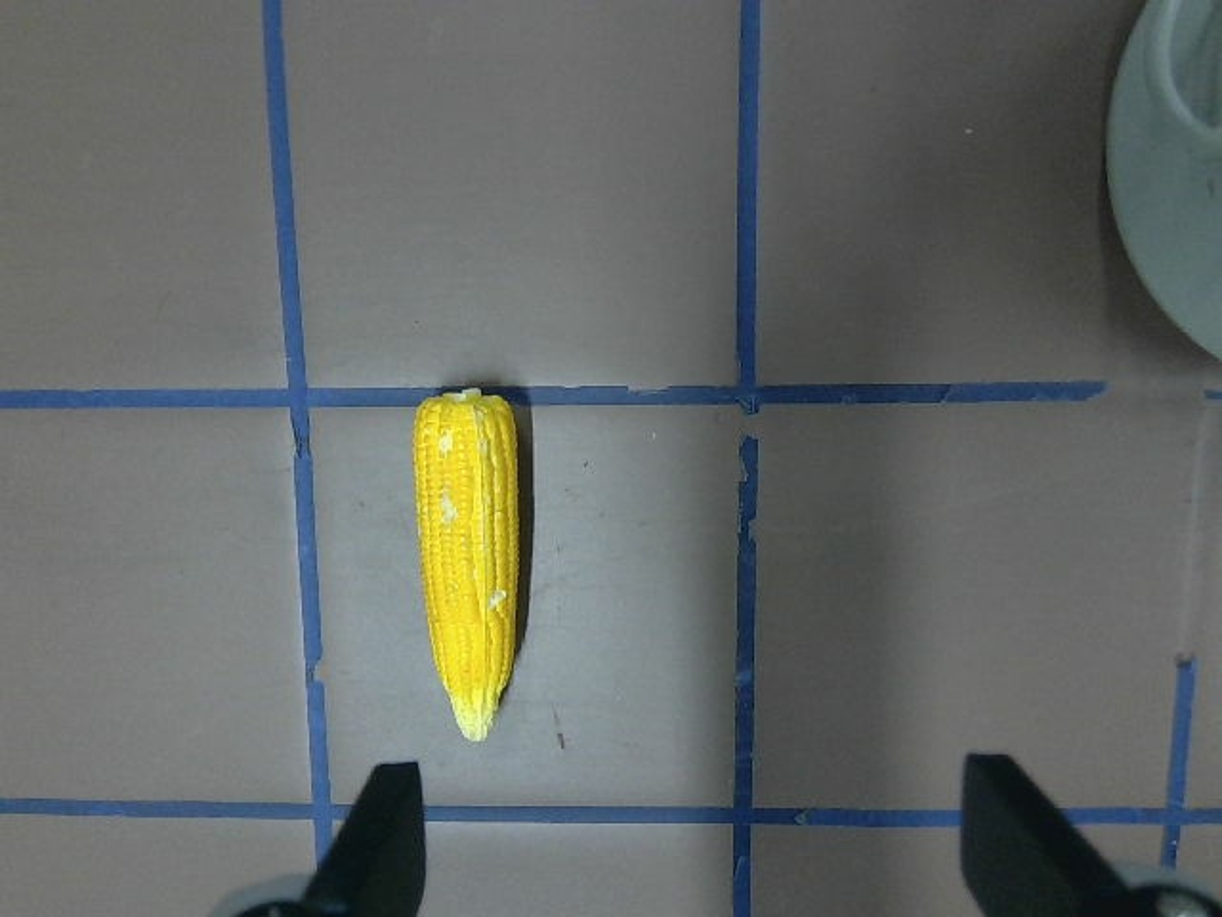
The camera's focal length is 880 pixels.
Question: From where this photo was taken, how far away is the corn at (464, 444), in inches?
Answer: 16.8

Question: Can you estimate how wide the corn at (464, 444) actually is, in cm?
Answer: 4.8

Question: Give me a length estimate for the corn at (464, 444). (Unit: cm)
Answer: 18.9

